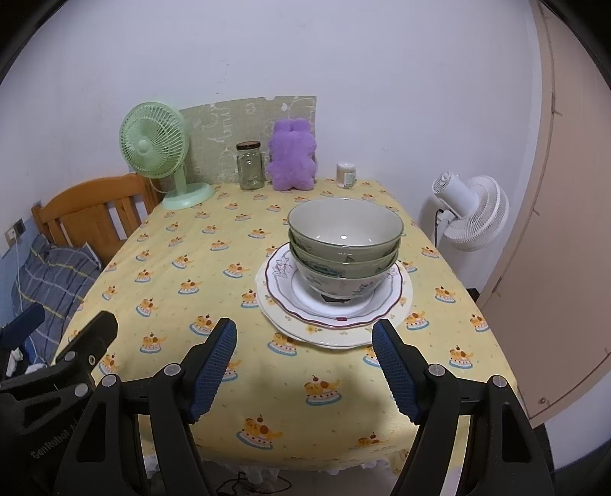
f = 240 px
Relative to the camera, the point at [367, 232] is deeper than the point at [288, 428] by 3.7 inches.
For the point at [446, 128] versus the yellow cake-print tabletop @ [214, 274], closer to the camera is the yellow cake-print tabletop @ [214, 274].
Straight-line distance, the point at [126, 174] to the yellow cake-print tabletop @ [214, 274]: 25.3 inches.
